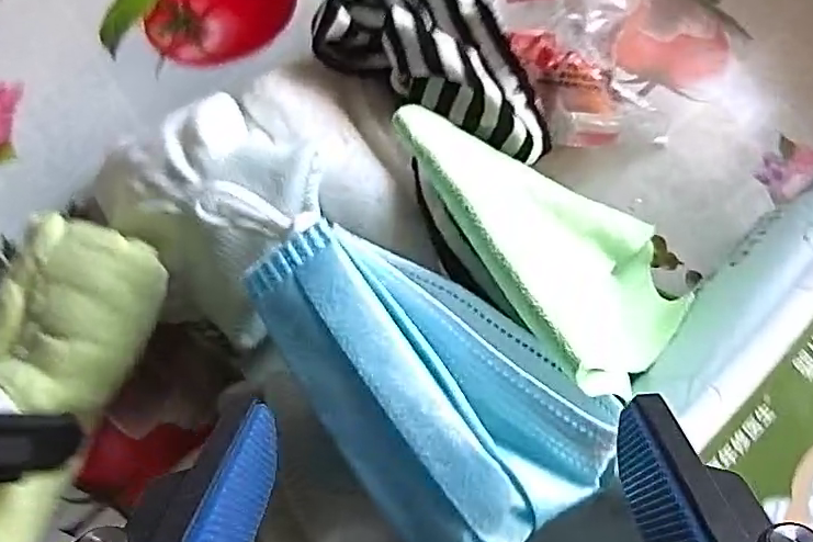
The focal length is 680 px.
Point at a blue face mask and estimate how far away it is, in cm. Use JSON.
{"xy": [445, 406], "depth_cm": 13.1}
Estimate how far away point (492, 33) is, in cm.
21.8
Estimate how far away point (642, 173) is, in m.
0.242
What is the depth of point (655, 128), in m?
0.250
